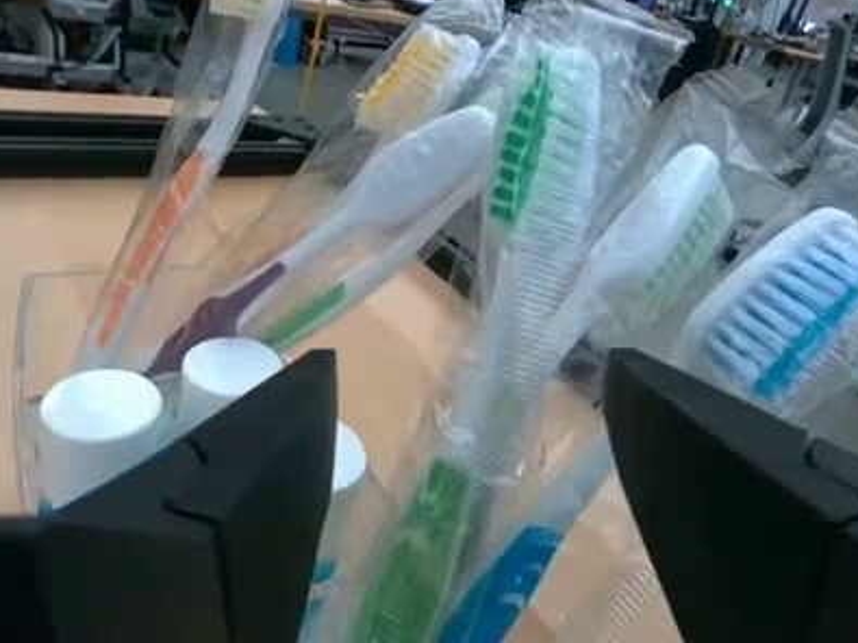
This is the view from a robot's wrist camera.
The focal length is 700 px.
wrist-cam vertical offset from the gripper axis to the brush at (770, 324) - 11 millimetres up
wrist-cam vertical offset from the gripper axis to the toothbrush at (422, 166) - 24 millimetres up
the brush at (770, 324) horizontal side vs hand - right
